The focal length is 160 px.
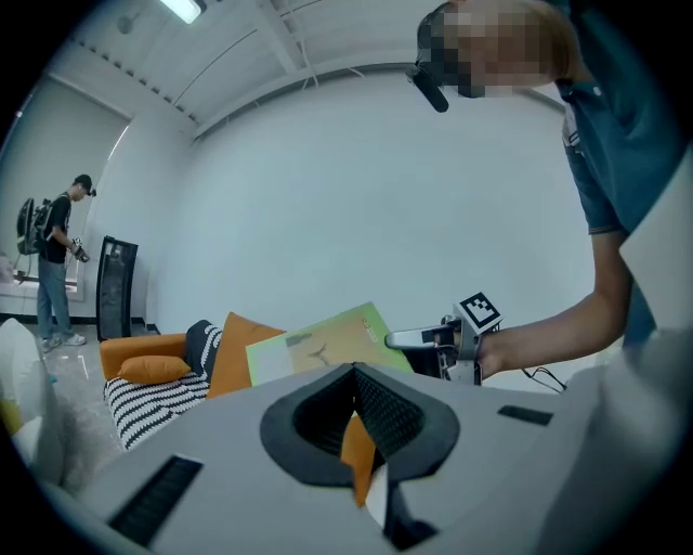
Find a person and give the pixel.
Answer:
[54, 261]

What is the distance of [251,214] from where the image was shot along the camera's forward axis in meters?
0.856

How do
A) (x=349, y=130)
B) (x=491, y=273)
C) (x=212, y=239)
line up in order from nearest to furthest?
(x=491, y=273) < (x=349, y=130) < (x=212, y=239)

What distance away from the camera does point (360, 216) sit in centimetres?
65.4

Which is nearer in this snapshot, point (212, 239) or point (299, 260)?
point (299, 260)

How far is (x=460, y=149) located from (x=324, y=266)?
834mm

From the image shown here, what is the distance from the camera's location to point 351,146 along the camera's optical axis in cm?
70.7

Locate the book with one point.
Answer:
[326, 346]

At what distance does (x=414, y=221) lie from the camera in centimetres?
58.6

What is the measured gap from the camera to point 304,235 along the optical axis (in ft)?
2.379

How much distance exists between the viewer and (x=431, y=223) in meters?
0.566

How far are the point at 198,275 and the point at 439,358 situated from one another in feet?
4.831

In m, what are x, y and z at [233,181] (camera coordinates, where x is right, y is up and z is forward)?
(-0.858, 0.729, 0.974)

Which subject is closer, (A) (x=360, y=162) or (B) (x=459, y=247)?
(B) (x=459, y=247)

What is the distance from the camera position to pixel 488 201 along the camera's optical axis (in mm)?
501

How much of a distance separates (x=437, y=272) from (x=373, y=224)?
30.8 cm

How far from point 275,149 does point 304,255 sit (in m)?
0.839

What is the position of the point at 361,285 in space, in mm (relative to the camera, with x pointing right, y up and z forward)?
(50, -27, 623)

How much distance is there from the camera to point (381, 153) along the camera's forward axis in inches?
25.76
